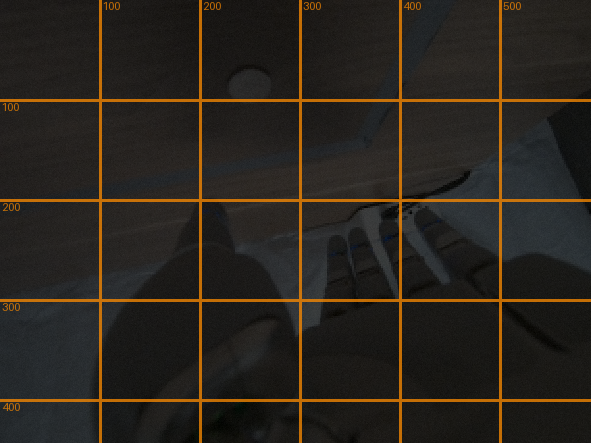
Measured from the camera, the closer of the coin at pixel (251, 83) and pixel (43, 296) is the coin at pixel (251, 83).
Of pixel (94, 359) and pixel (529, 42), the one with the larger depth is pixel (94, 359).
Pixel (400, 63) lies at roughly 6 inches from the camera.
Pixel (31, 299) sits 17 inches from the camera.
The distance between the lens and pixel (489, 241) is 19 inches.
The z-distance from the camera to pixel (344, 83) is 7 inches.
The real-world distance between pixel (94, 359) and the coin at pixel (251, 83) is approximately 19 inches.
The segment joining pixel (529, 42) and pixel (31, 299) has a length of 26 inches.
